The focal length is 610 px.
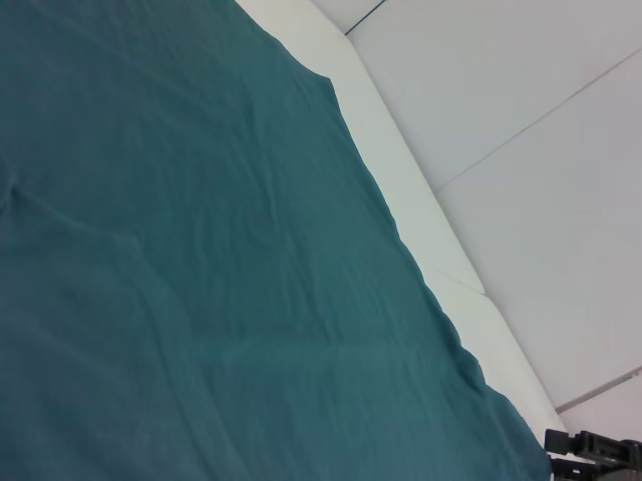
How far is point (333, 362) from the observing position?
1.284 ft

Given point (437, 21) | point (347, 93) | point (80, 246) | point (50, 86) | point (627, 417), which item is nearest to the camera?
point (80, 246)

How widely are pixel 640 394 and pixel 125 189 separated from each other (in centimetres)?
69.4

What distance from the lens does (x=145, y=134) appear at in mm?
371

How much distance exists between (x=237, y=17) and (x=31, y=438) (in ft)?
1.740

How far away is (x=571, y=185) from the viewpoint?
0.857 metres

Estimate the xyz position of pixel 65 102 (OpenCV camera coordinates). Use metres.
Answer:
(-0.131, -0.075, 0.325)

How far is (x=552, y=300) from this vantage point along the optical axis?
84.7cm

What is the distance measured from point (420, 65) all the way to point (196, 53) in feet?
2.053

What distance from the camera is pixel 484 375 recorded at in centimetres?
64.5

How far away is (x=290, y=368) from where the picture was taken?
0.348 meters

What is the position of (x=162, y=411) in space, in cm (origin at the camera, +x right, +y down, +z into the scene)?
(-6.2, 6.8, 25.1)

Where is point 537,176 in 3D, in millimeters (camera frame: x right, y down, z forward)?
(322, -98, 890)

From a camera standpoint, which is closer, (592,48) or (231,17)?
(231,17)

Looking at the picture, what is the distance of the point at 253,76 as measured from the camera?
0.584 m

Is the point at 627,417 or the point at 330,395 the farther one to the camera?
the point at 627,417

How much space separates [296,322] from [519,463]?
0.268 meters

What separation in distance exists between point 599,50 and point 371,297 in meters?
0.595

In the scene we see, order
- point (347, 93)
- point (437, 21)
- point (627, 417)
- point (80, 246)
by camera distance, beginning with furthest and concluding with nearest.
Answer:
1. point (437, 21)
2. point (347, 93)
3. point (627, 417)
4. point (80, 246)

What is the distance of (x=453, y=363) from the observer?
1.863 feet

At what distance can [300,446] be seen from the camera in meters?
0.315

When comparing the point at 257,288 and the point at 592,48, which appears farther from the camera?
the point at 592,48

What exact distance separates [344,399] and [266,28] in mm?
504
